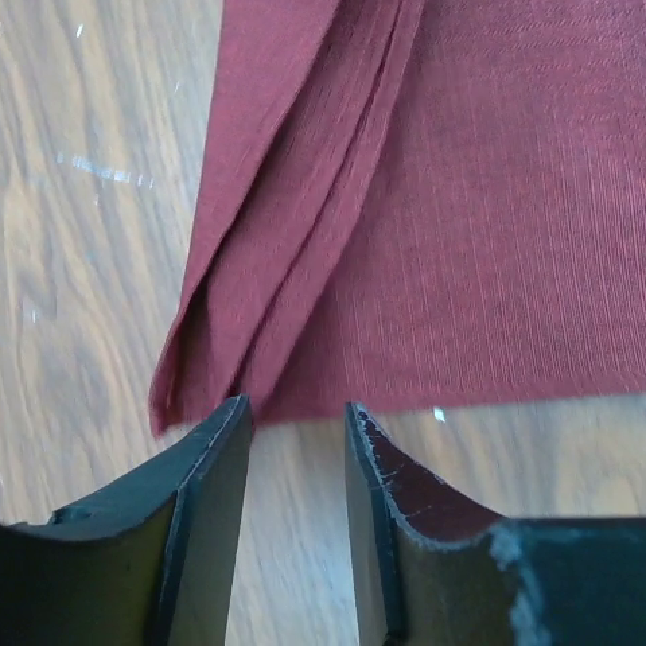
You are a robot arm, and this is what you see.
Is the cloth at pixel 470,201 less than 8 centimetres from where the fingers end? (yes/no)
no
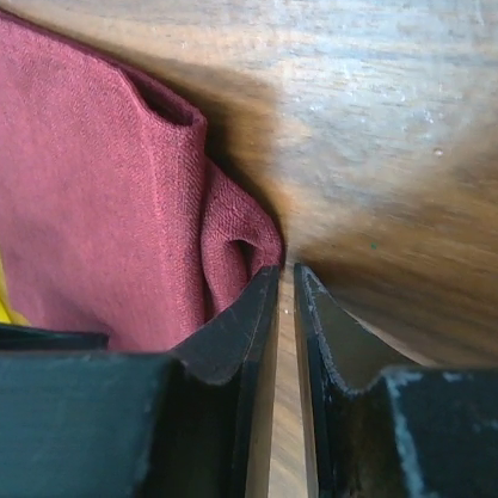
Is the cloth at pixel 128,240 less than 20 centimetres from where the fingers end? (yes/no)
yes
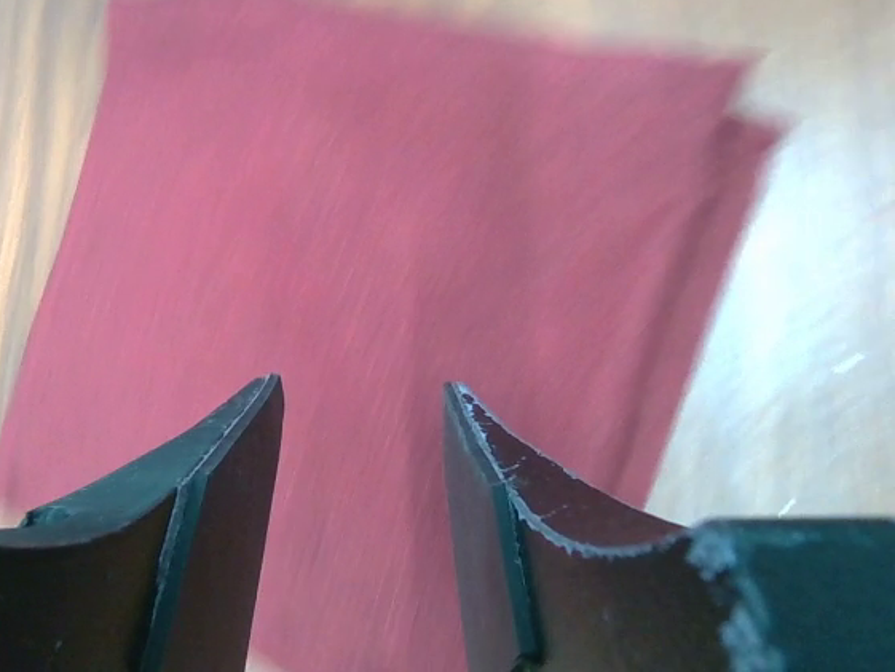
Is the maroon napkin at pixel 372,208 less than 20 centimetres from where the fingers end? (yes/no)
yes
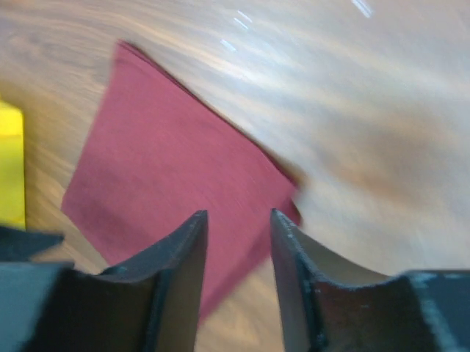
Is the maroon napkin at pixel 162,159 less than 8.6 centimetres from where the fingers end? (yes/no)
no
